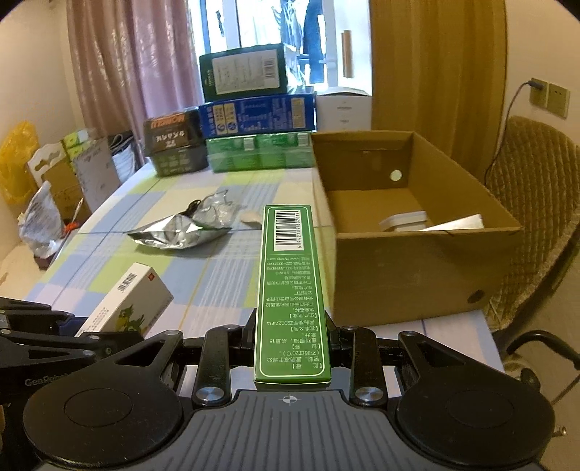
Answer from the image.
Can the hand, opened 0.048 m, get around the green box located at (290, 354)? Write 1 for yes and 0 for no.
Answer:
1
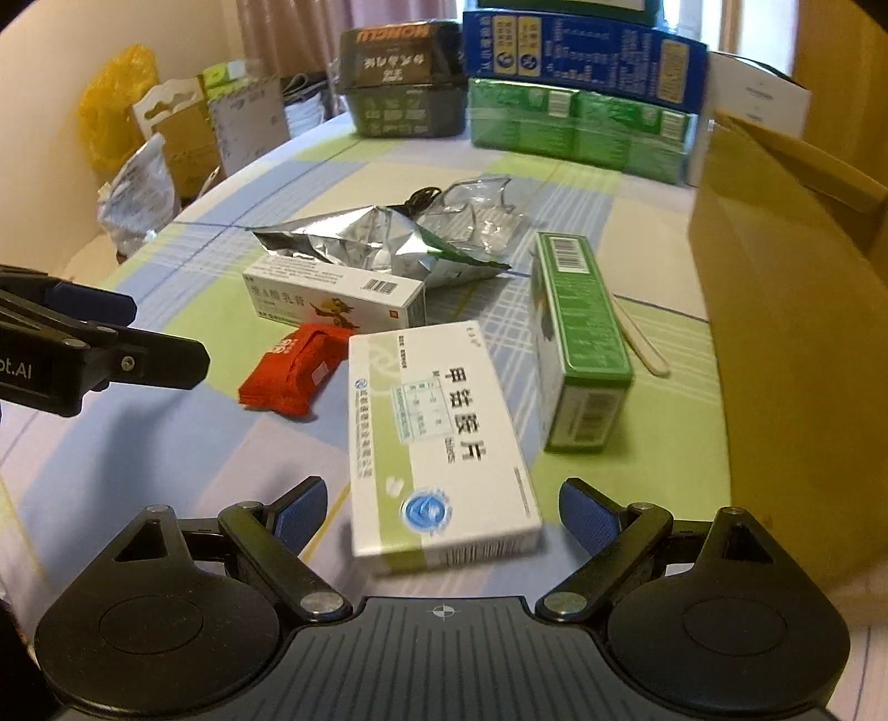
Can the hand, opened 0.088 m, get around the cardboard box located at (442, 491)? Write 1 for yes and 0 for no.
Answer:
1
